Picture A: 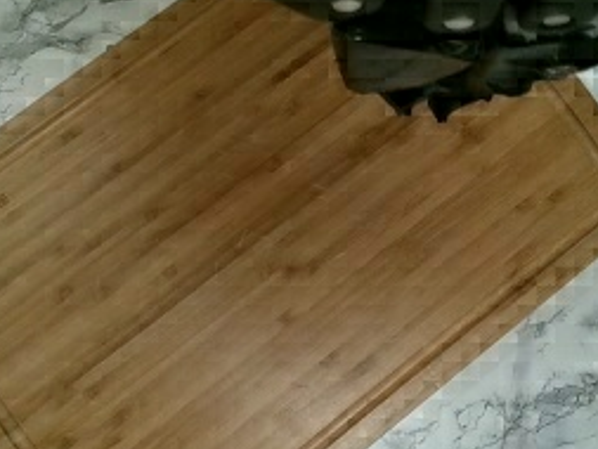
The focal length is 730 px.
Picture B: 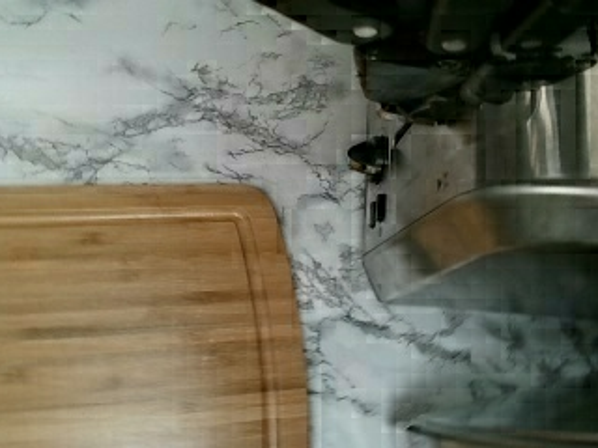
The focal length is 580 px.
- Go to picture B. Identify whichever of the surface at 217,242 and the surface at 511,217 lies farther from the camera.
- The surface at 217,242 lies farther out.
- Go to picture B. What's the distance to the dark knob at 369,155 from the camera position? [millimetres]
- Around 325 mm.
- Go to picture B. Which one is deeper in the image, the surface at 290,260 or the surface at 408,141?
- The surface at 290,260, it's more distant.
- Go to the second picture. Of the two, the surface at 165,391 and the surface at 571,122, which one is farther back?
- The surface at 165,391 is farther.
